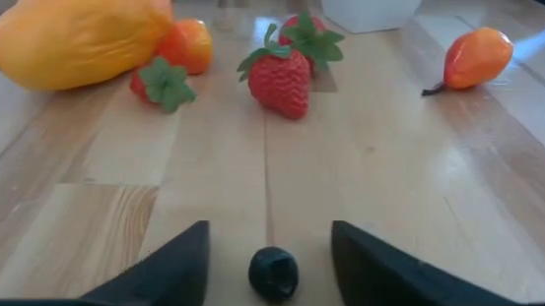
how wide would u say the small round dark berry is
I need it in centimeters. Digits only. 1.6
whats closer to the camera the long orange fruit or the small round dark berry small round dark berry
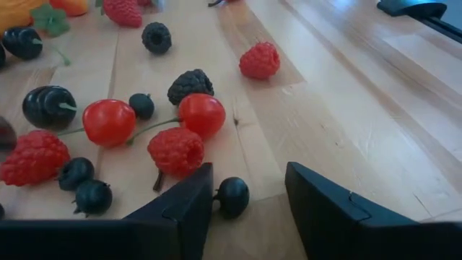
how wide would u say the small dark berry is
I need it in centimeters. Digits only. 1.3
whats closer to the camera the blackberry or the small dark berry small dark berry
